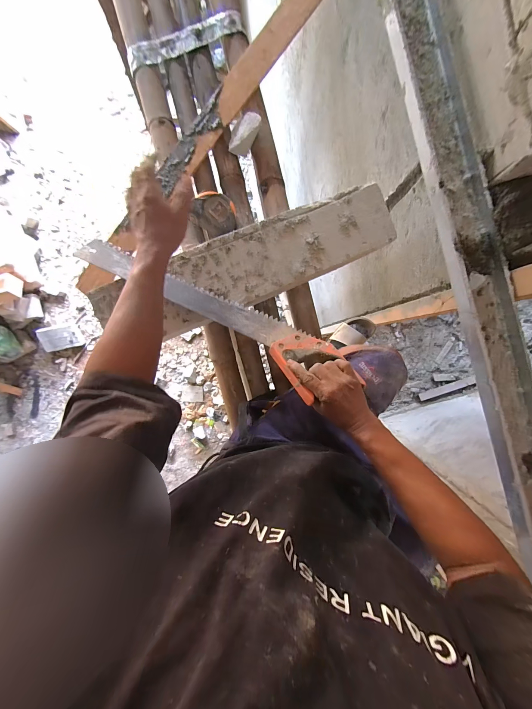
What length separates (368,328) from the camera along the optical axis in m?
0.956

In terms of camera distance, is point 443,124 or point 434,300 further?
point 434,300

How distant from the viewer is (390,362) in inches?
20.99

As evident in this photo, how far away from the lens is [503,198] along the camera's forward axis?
0.426 meters

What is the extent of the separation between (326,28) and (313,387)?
42.52 inches

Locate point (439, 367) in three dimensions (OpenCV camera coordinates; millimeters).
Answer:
(1474, 111, 2253)

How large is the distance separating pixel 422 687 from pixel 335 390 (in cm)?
28.4

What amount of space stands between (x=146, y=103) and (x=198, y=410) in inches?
84.92

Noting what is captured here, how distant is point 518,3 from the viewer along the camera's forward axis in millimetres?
340

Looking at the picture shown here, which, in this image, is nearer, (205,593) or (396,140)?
(205,593)

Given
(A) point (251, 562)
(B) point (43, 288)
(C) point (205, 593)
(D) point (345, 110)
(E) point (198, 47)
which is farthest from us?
(B) point (43, 288)

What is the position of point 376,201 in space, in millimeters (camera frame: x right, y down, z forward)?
(209, -291, 503)

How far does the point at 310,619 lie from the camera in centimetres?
16.7

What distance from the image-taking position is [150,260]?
0.349 meters

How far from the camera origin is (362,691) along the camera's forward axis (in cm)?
14.8

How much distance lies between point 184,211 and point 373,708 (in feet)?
1.596

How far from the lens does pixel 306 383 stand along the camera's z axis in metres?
0.421

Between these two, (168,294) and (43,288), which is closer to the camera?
(168,294)

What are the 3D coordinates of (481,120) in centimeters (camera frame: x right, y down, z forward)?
(34.8, -37.9, 42.9)

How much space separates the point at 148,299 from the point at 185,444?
7.547 ft

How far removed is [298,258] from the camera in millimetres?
507

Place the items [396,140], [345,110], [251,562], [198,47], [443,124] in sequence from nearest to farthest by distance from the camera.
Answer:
[251,562] < [443,124] < [198,47] < [396,140] < [345,110]

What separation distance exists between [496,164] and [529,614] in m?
0.574
